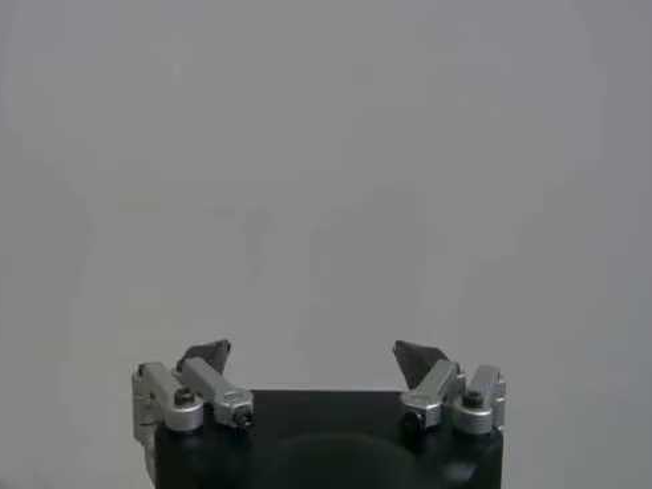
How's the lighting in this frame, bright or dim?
fairly dim and flat
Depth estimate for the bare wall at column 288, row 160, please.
40.0 cm.
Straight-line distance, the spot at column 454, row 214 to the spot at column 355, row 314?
11.8 cm.
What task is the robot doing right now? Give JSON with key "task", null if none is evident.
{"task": null}
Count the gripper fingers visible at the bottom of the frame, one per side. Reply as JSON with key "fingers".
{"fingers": 2}
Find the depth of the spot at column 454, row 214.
35.5 cm.
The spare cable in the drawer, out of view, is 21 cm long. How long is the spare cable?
21 cm
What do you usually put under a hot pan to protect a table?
a trivet
